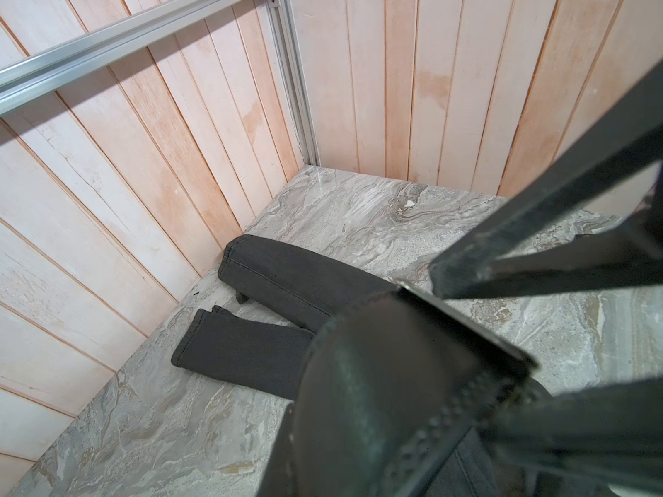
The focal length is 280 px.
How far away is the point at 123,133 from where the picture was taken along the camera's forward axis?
37.6 centimetres

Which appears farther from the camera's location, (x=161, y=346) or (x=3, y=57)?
(x=161, y=346)

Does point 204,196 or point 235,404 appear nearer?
point 235,404

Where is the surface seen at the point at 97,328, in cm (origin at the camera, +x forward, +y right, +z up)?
(39.6, -36.3, -11.6)

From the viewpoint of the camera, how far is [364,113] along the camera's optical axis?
62.4 centimetres

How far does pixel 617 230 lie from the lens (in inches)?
3.34

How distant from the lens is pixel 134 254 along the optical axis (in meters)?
0.421

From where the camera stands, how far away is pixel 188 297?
0.515 m

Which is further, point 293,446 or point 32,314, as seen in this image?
point 32,314

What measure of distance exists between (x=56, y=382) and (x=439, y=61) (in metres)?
0.768

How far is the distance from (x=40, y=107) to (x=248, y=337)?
1.241 ft

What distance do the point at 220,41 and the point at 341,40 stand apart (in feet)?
0.743

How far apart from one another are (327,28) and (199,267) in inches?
19.71

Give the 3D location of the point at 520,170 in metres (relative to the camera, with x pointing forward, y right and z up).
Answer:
(0.558, 0.349, 0.135)

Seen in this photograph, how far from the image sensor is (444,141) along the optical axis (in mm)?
588

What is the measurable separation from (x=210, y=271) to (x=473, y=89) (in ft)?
1.895

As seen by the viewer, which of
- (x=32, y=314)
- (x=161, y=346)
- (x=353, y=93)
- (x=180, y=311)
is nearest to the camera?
(x=32, y=314)

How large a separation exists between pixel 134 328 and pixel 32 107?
32.1 cm

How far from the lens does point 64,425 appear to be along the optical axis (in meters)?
0.381

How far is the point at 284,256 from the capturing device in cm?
50.5

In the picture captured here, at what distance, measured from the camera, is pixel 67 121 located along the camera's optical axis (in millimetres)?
321

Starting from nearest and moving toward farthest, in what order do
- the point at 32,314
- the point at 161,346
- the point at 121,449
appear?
1. the point at 32,314
2. the point at 121,449
3. the point at 161,346

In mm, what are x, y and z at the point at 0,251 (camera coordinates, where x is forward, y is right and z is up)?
(289, -388, -3)
